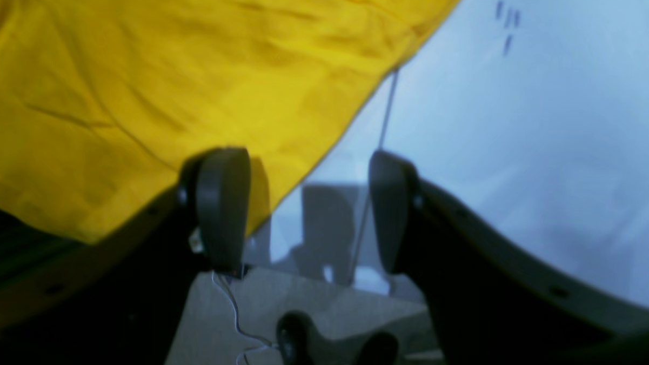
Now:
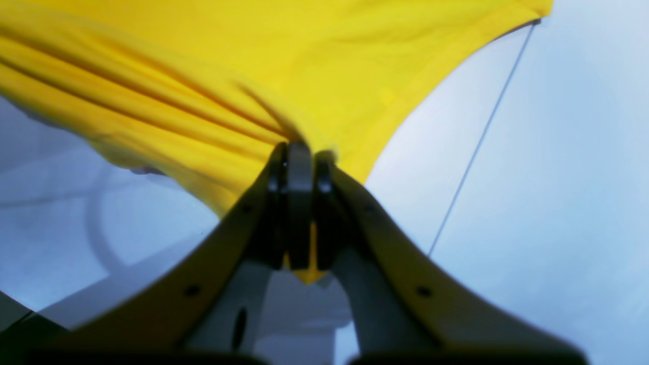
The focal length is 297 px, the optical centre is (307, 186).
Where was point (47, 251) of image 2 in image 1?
out of view
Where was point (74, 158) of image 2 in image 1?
out of view
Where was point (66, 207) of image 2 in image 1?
out of view
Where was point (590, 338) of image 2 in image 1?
out of view
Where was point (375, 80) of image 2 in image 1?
out of view
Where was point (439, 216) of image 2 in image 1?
out of view
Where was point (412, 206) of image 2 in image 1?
out of view
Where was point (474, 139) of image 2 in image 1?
out of view
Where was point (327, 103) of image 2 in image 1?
out of view
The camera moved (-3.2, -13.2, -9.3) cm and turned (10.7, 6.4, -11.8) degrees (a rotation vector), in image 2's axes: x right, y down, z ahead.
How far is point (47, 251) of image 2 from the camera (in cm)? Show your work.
In image 1: out of view, so can't triangulate
Estimated depth ~ 24.1 cm
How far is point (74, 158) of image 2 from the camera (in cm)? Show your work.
In image 1: out of view, so can't triangulate
Estimated depth ~ 23.4 cm
